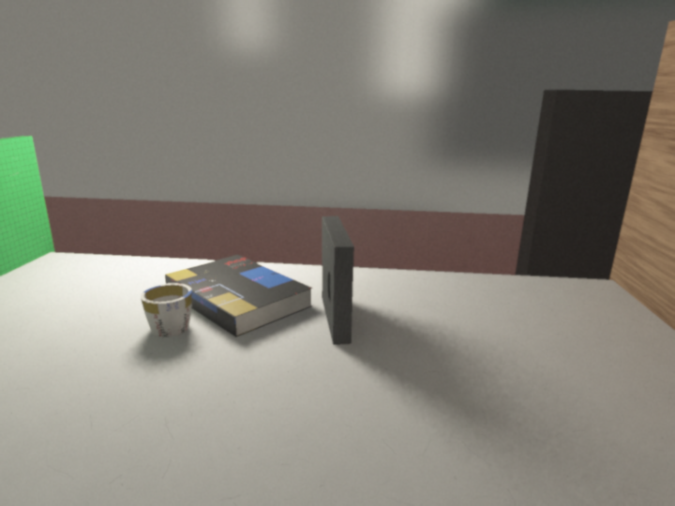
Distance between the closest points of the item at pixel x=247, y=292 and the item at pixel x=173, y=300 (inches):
0.9
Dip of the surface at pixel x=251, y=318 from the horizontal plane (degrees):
90
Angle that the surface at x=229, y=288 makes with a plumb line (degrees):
90
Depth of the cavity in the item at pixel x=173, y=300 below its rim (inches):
2.1
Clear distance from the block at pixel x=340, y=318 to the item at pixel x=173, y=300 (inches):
7.9
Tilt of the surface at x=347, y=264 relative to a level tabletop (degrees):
90
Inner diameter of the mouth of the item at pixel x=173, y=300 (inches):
2.4
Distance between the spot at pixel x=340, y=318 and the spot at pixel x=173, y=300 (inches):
9.2
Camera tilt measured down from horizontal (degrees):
19
